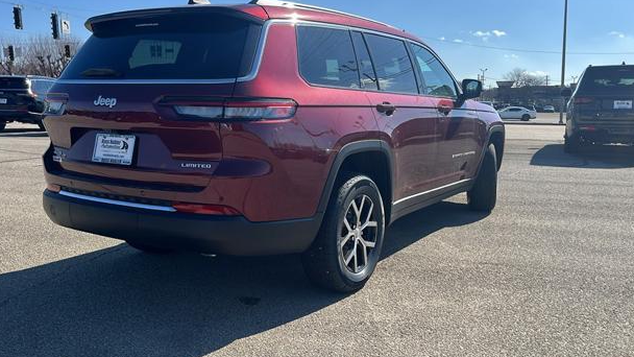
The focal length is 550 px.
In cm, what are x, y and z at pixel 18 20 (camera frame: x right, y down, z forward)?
(-1478, -782, 2713)

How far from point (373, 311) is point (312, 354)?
2.24 ft

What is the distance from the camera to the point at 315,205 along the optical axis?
10.8 ft

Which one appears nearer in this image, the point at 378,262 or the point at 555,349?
the point at 555,349

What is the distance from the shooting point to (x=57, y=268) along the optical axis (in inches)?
164

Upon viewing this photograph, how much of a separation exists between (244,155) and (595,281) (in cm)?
282

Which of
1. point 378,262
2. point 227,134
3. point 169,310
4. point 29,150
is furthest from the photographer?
point 29,150

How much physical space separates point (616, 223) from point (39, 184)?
724cm

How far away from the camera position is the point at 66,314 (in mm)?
3337

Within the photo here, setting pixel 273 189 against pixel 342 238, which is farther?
pixel 342 238

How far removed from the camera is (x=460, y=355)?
2916 millimetres

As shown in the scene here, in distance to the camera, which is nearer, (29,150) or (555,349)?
(555,349)

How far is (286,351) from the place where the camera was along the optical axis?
116 inches

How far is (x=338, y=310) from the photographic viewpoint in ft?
11.4

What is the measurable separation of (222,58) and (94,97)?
83cm

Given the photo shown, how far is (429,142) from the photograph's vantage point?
461 centimetres

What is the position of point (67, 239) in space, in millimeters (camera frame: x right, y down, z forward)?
(-2229, 545, 4912)

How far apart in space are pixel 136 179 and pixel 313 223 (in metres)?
1.05

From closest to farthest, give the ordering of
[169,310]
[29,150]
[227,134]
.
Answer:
[227,134]
[169,310]
[29,150]

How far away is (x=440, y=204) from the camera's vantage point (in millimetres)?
6926

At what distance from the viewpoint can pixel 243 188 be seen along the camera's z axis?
293cm

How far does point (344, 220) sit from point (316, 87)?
2.93 feet

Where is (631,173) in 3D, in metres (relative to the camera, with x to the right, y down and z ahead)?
(5.39, -0.08, 9.55)
